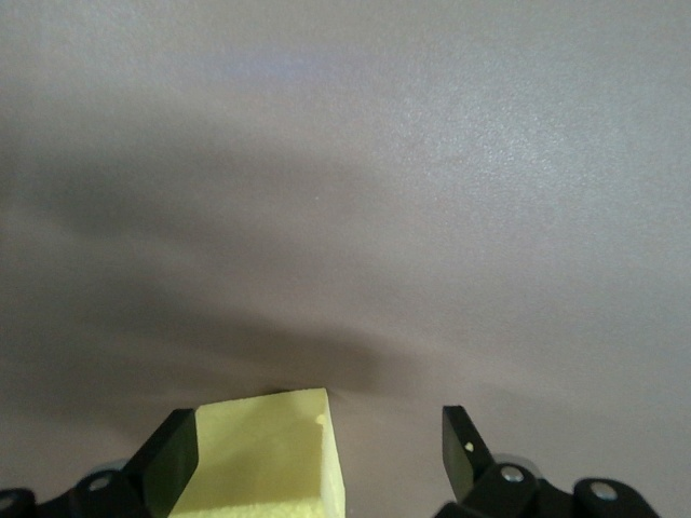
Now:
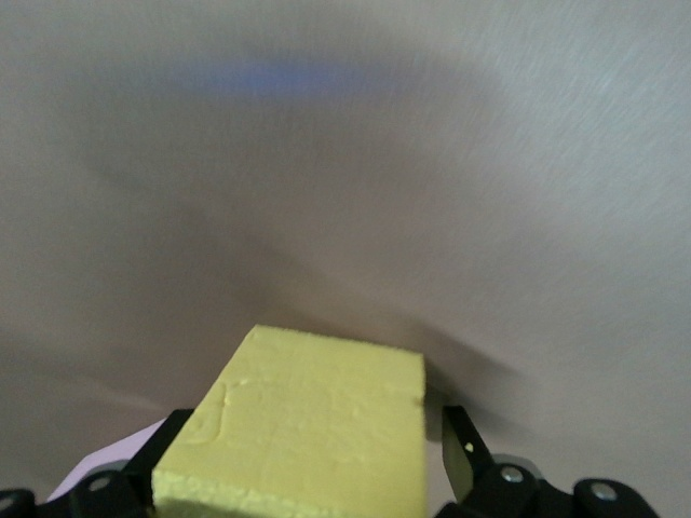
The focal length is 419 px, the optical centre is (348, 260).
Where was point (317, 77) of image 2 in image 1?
[255, 217]
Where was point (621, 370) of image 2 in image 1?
[498, 375]
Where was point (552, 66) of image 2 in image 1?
[401, 192]
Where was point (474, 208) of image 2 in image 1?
[374, 284]
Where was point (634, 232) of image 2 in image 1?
[478, 282]
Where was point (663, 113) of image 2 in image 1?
[473, 210]
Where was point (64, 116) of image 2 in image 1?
[72, 266]
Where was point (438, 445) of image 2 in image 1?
[389, 460]
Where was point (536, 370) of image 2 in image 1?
[442, 387]
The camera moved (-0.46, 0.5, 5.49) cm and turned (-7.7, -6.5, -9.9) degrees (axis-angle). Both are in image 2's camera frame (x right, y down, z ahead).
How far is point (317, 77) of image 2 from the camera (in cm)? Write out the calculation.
Match in image 1: (255, 217)
Lens distortion: small
Without the rotation = (255, 217) rotated by (7.7, 6.5, 9.9) degrees = (316, 149)
Parallax in y = 149 - 77 = 72 px
Pixels from centre = 149 - 260 = -111 px
Depth = (focal length * move down - pixels from centre * move ahead) / parallax = (419 * 0.5 - (-111) * 5.49) / 72 = (209.5 - (-609.39)) / 72 = 818.89 / 72 = 11.4 cm
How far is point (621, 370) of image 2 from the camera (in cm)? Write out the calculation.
Match in image 1: (498, 375)
Lens distortion: small
Without the rotation = (498, 375) rotated by (7.7, 6.5, 9.9) degrees = (530, 348)
Parallax in x = 530 - 621 = -91 px
Pixels from centre = 530 - 348 = 182 px
Depth = (focal length * move right - pixels from centre * move ahead) / parallax = (419 * (-0.46) - 182 * 5.49) / (-91) = (-192.74 - 999.18) / (-91) = -1191.92 / (-91) = 13.1 cm
